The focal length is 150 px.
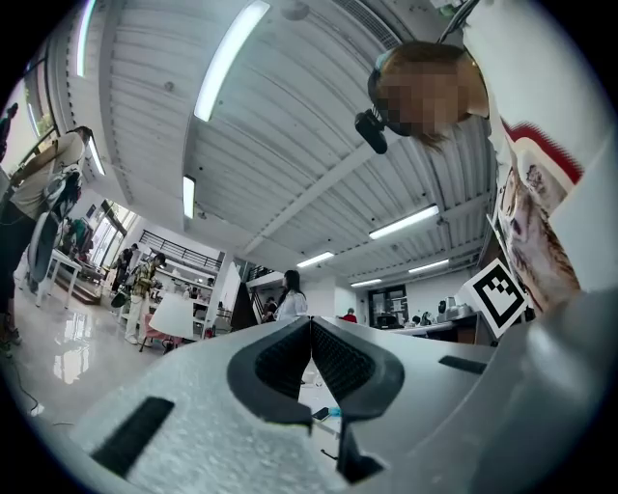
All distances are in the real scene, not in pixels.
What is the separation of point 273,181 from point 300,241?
1836 millimetres

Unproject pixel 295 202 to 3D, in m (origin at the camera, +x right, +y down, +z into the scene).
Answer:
(-0.214, -0.762, 2.447)

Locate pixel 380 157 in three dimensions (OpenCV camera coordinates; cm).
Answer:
(96.6, -118.0, 164.7)

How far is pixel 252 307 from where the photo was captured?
7.094 metres

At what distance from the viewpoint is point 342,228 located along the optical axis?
3099 mm

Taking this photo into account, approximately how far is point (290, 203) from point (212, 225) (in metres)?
2.320

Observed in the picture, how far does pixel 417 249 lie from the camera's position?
139.22 inches

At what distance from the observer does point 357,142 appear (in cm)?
152.8

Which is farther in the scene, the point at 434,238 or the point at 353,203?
the point at 434,238

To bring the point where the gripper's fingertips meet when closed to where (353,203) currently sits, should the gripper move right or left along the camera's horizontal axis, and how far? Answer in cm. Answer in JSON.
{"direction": "right", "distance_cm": 78.8}

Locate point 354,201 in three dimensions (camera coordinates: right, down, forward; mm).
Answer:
(804, -779, 2393)

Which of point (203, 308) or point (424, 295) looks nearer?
point (203, 308)

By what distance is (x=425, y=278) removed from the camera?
4.737 meters

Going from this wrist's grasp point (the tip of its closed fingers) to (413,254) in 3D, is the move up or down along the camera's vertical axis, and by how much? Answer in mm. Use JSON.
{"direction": "down", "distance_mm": 191}

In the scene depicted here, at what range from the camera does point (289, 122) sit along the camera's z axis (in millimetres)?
1387

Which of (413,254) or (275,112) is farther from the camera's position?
(413,254)

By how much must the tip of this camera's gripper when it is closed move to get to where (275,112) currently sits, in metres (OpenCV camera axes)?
(-0.378, -1.574, 1.174)

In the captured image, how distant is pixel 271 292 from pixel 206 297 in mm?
3656

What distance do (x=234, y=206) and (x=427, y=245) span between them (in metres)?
4.853

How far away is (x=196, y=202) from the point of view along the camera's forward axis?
2.641 m

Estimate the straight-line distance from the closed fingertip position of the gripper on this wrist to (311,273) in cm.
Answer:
567.4

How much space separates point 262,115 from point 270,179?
97.5cm

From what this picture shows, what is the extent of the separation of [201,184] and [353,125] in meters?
2.675

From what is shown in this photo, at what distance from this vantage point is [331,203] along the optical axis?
2.496 meters

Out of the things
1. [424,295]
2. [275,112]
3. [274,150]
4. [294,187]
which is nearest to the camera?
[275,112]

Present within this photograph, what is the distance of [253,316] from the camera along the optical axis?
260.13 inches

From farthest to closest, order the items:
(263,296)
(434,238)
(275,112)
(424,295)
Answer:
(263,296), (424,295), (434,238), (275,112)
